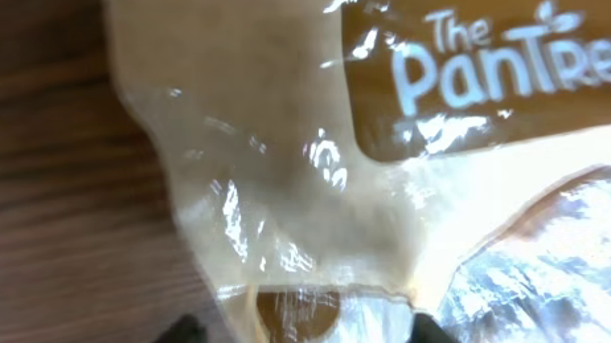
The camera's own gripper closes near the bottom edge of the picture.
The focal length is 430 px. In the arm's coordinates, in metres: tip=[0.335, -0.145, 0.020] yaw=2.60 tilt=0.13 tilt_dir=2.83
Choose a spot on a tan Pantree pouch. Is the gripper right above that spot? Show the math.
Tan Pantree pouch: at (374, 90)
Spot straight below the gripper: (283, 269)
Offset right in the image ~ 0.023 m
Offset up in the image ~ 0.048 m
Image right, in the arm's axes = (cos(yaw), sin(yaw)) = (cos(2.60), sin(2.60)) = (-0.857, 0.516)
Image up, in the arm's axes = (-sin(yaw), cos(yaw)) = (-0.516, -0.857)
Move = offset right * image right + offset up * image up = 0.023 * (-0.857, 0.516) + 0.048 * (-0.516, -0.857) = (-0.044, -0.029) m
New position = tip + move = (0.335, -0.145) + (-0.044, -0.029) = (0.291, -0.174) m
Distance to move = sqrt((-0.044)**2 + (-0.029)**2) = 0.053 m
Lined up (within 0.02 m)? 0.053 >= 0.02, so no
